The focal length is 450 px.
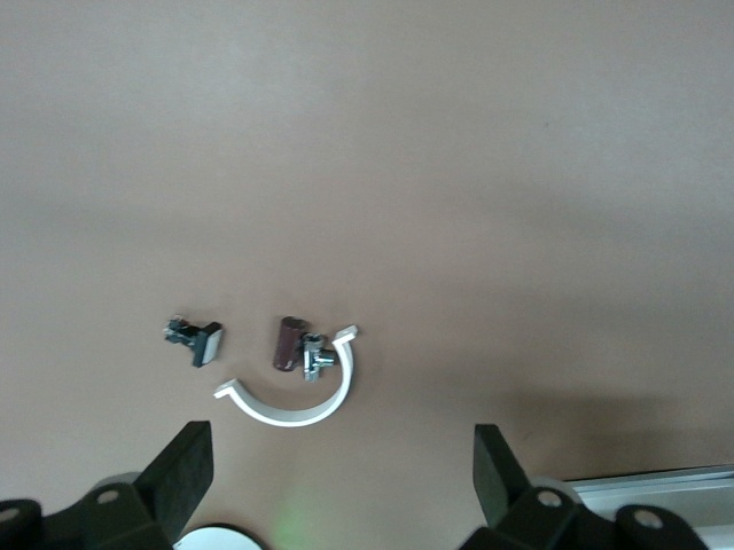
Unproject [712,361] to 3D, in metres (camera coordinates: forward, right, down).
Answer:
(0.527, 0.409, 0.098)

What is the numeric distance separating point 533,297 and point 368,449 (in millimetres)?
294

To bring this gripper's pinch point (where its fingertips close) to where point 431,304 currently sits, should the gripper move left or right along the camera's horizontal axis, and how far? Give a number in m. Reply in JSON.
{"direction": "right", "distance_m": 0.082}

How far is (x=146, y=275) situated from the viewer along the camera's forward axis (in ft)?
1.749

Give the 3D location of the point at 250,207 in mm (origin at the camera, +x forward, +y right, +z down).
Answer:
(499, -135, -81)

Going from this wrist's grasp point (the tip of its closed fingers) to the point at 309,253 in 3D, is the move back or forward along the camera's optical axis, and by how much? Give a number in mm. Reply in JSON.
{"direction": "forward", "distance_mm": 348}

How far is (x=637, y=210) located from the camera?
0.476 m

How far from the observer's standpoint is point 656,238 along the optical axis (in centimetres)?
48.4

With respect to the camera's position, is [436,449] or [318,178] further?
[436,449]

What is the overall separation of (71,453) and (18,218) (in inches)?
13.27

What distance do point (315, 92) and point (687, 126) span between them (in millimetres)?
380

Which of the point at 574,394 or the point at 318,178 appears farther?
the point at 574,394

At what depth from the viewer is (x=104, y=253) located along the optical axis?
527 millimetres

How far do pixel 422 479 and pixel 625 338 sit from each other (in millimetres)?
319

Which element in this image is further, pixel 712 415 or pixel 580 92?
pixel 712 415

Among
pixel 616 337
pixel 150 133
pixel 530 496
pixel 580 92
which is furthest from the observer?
pixel 616 337

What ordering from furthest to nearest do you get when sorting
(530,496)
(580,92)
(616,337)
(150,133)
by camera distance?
(616,337), (150,133), (580,92), (530,496)

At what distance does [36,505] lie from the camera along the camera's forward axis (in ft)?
0.370

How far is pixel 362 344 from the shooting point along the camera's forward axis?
54.5 cm

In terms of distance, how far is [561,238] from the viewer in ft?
1.610

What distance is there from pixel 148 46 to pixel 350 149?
231 mm

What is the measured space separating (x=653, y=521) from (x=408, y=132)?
424mm

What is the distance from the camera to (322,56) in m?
0.446

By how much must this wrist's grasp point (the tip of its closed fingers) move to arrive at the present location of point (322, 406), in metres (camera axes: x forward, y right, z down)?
(0.402, -0.051, 0.099)

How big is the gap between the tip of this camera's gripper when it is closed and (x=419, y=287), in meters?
0.364

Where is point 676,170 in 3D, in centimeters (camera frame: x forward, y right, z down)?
(46.1, 31.9, -11.5)

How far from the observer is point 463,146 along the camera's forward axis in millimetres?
465
